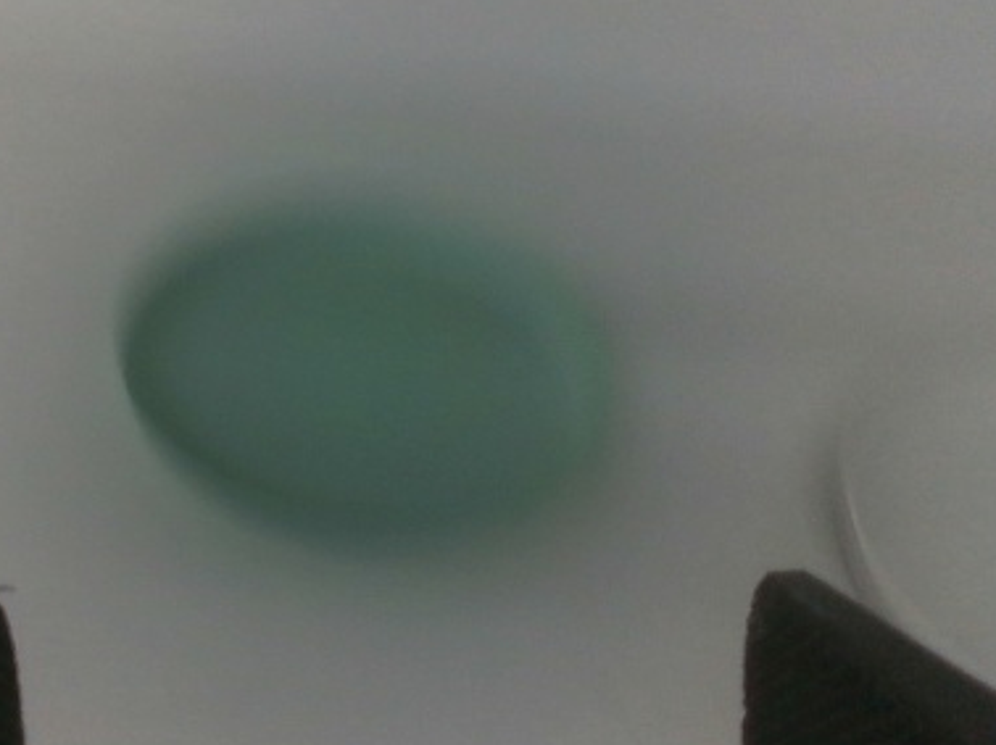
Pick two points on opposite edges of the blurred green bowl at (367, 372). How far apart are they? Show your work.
Actual span ≈ 20.5 cm
Opposite edges: (125, 375), (609, 375)
Apparent span = 609 - 125 = 484 px
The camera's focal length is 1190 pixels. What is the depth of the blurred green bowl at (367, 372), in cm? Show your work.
Depth = focal length · actual span / apparent span = 1190 · 20.5 / 484 = 50.4 cm
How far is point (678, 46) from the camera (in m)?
0.60
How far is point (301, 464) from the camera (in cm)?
45.6
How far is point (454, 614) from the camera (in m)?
0.42
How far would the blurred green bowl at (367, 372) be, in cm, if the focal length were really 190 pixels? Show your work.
Depth = focal length · actual span / apparent span = 190 · 20.5 / 484 = 8.0 cm
